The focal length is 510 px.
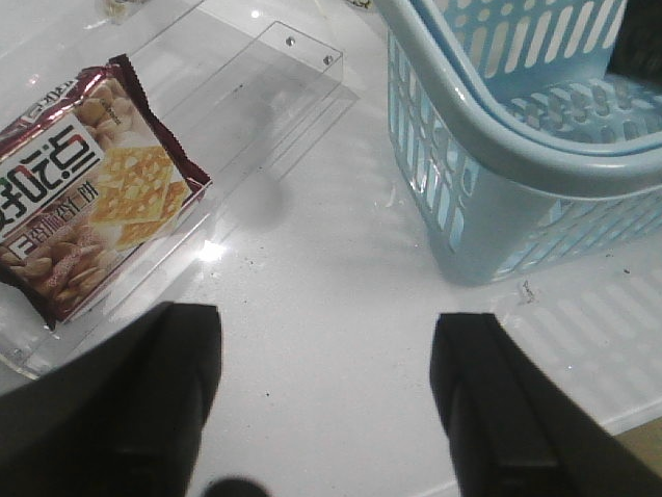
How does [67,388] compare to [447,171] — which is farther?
[447,171]

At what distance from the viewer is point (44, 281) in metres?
0.32

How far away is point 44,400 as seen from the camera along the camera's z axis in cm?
7.5

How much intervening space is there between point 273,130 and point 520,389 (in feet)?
1.29

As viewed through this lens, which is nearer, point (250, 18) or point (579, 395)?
point (579, 395)

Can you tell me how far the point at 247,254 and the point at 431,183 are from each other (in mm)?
148

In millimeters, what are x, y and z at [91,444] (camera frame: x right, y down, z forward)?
(-33, 27, 73)

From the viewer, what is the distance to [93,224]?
33.1 cm

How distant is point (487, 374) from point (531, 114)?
40.6 centimetres

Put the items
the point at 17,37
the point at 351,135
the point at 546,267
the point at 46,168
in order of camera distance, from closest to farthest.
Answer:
the point at 46,168, the point at 546,267, the point at 351,135, the point at 17,37

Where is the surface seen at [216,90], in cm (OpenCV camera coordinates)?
(-10.8, -14.8, 47.5)

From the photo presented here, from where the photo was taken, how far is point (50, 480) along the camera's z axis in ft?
0.21

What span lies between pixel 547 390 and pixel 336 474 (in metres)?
0.26

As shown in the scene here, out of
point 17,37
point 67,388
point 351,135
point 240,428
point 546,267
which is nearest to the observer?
point 67,388

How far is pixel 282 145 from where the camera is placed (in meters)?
0.44

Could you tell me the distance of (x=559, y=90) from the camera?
1.497 feet

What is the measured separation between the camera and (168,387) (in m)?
0.09

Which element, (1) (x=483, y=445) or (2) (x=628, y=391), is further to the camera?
(2) (x=628, y=391)

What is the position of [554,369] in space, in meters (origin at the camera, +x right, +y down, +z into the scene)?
(0.149, 0.080, 0.346)

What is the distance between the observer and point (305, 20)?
52.2cm

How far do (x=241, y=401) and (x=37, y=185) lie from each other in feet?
0.59

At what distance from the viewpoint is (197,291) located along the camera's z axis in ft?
1.24

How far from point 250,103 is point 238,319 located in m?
0.21
